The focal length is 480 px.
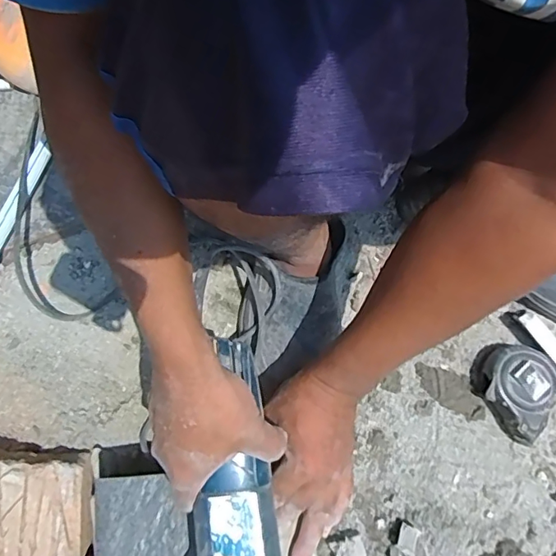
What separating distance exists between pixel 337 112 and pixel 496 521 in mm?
529

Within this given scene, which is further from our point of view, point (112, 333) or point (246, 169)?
point (112, 333)

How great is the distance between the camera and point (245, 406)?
0.358m

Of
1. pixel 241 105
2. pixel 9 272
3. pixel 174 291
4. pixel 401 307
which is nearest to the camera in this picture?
pixel 241 105

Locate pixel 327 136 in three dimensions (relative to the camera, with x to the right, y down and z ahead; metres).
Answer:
(0.014, -0.044, 0.145)

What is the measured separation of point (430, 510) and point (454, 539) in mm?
30

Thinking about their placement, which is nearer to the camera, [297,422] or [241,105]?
[241,105]

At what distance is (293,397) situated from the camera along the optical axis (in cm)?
44.2

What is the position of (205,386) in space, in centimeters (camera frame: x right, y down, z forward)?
(-5.1, 6.9, 33.3)

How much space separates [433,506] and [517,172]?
0.377 metres

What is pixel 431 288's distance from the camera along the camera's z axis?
35.3 centimetres

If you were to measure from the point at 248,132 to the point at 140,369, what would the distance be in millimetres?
469

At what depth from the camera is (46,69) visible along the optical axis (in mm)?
258

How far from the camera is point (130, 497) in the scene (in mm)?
442

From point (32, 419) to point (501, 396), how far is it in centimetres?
49.7

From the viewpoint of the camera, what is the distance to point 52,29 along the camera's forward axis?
24.4 centimetres

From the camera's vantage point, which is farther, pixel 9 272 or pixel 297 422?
pixel 9 272

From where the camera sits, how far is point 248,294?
0.567 meters

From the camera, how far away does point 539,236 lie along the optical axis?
30.0cm

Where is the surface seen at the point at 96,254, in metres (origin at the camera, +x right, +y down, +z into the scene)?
(-0.227, -0.031, 0.575)

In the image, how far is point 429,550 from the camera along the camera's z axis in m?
0.537

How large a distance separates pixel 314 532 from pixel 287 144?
0.395m

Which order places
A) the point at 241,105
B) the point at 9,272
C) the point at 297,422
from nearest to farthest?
the point at 241,105, the point at 297,422, the point at 9,272
